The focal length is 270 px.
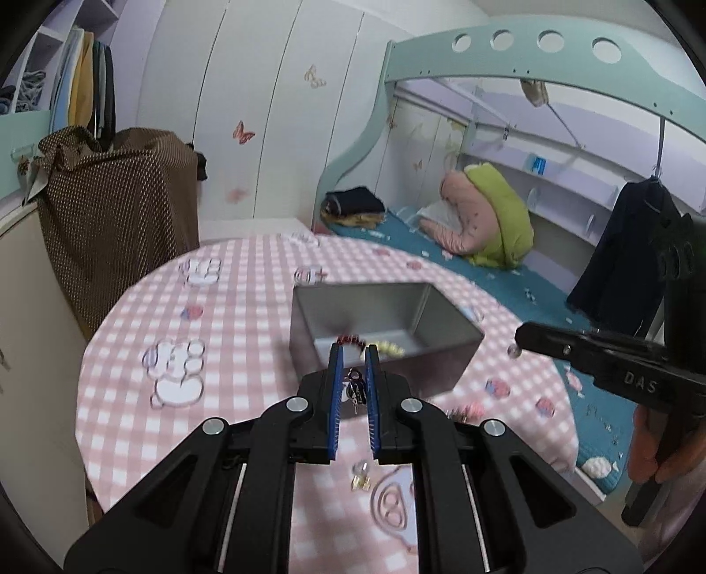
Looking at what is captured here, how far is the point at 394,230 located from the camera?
1598mm

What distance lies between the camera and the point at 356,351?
0.261 meters

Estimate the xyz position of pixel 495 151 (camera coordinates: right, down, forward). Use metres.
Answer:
(1.062, -0.988, 1.651)

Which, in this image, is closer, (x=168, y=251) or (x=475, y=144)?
(x=168, y=251)

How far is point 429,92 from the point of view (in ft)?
4.830

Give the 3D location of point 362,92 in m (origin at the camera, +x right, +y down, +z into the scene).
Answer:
(0.054, -1.168, 1.352)

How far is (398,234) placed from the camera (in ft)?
5.052

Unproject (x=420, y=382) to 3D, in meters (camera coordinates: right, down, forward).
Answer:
(0.053, 0.078, 0.201)

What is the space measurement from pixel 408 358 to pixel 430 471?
0.124 m

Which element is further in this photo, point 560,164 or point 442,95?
point 442,95

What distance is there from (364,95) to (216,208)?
1104 millimetres

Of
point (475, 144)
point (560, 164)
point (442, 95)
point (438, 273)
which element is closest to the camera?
point (438, 273)

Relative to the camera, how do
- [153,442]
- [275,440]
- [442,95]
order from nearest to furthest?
[275,440], [153,442], [442,95]

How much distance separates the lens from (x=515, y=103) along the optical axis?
141.2 cm

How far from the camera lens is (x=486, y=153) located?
171.6cm

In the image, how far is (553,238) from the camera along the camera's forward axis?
1.398 m

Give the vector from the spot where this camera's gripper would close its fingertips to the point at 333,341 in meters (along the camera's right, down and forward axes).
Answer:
(-0.020, 0.023, 0.138)

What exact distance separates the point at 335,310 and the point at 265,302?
102mm

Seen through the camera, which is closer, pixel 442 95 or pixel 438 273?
pixel 438 273

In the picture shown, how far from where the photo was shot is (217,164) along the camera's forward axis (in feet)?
4.000

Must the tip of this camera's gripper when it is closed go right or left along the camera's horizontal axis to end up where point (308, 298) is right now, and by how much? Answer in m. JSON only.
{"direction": "left", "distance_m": 0.039}

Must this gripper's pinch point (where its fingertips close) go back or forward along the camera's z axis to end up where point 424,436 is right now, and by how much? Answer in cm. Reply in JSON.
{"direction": "back", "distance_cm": 6.7}

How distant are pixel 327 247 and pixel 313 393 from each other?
0.403 m

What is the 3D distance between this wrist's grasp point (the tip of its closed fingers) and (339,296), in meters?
0.117

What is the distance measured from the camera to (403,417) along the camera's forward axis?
0.074 meters

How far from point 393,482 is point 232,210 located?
154.3 cm

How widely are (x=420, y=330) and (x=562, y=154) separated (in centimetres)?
184.5
